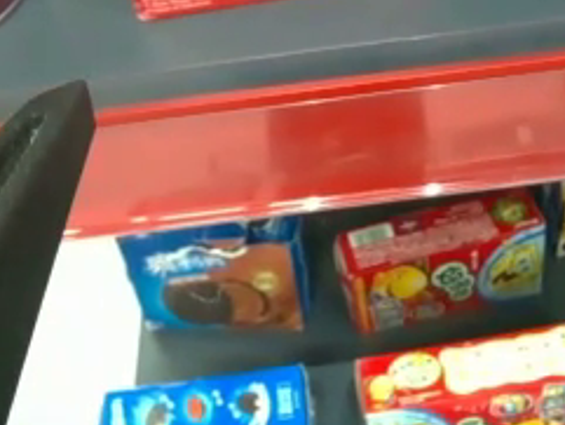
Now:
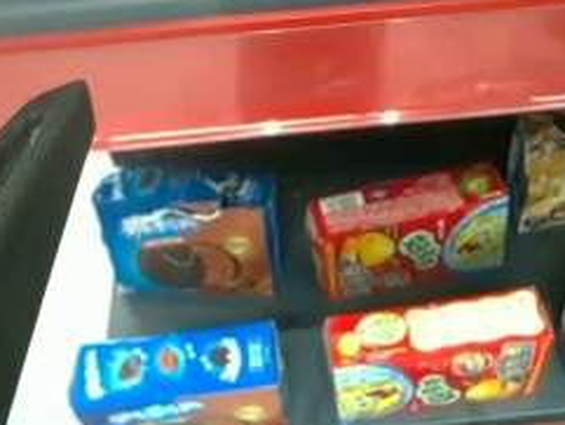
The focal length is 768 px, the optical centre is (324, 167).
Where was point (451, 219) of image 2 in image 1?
[485, 249]
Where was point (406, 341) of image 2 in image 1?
[441, 384]
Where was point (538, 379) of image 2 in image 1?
out of view
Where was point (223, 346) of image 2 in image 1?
[252, 392]
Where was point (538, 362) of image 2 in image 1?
out of view
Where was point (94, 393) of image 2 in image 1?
out of view
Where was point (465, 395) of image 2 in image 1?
out of view
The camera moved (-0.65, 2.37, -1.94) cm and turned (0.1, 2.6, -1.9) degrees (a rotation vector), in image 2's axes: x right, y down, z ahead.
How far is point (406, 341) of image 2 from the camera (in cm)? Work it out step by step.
Same point in image 1: (441, 384)
Lens distortion: small
Without the rotation = (441, 384) rotated by (-0.1, -2.6, 1.9) degrees = (398, 387)
Parallax in y = 387 - 341 = 46 px
Pixels from centre = 387 - 167 = 220 px
Depth = (focal length * move down - pixels from centre * move ahead) / parallax = (768 * 2.37 - 220 * (-1.94)) / 46 = (1820.16 - (-426.8)) / 46 = 2246.96 / 46 = 48.8 cm
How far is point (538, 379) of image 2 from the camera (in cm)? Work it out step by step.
Same point in image 1: out of view, so can't triangulate
Depth: about 53.1 cm
